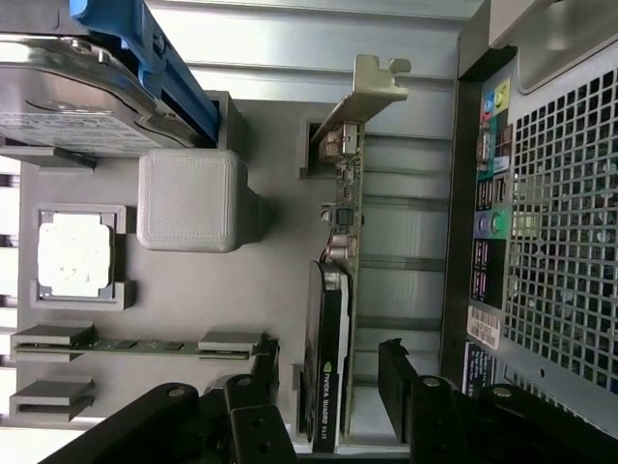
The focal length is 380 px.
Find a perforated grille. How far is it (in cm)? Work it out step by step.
Position in the image: (561, 294)
Edge pixels: (561, 97), (561, 365)
Span in pixels = 365 - 97 = 268 px
True span ≈ 11.2 cm
Depth = focal length × true span / span in pixels = 380 × 11.2 / 268 = 15.9 cm
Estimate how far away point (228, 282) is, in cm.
24.7
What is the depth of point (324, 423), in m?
0.173
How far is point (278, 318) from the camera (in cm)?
24.8
